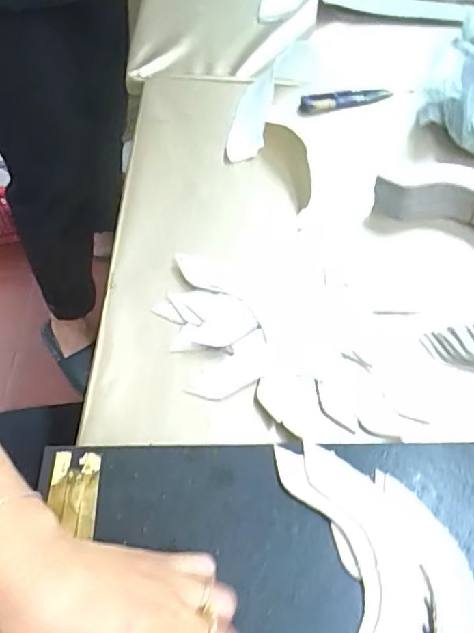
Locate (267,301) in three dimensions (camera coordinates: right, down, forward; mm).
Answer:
(25, -12, 439)

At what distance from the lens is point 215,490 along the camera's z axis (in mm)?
355

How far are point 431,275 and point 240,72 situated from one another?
29.7 centimetres

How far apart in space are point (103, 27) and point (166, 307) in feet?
2.432

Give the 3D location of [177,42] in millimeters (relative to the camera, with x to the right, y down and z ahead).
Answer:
(-65, -302, 619)

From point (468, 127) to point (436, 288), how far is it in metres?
0.176

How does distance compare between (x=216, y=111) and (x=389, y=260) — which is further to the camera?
(x=216, y=111)

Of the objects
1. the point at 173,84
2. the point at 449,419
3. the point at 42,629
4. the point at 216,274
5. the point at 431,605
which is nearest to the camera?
the point at 42,629

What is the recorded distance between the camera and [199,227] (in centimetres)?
49.7

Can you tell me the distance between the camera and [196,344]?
0.426 metres

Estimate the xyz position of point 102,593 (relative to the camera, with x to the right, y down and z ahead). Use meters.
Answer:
(-0.064, 0.133, 0.259)

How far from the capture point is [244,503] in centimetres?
34.9

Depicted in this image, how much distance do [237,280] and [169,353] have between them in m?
0.082

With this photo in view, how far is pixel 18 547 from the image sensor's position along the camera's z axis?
0.262 metres

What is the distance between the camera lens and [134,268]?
0.476m

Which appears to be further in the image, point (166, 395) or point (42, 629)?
point (166, 395)

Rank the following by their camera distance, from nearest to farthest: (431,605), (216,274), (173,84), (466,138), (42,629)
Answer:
1. (42,629)
2. (431,605)
3. (216,274)
4. (466,138)
5. (173,84)

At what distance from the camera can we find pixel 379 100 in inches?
22.60

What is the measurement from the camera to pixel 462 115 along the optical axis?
1.691ft

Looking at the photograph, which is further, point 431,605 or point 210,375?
point 210,375

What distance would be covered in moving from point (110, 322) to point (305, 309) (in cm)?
15.8

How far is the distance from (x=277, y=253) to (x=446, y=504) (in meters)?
0.235

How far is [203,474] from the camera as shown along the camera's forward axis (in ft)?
1.178
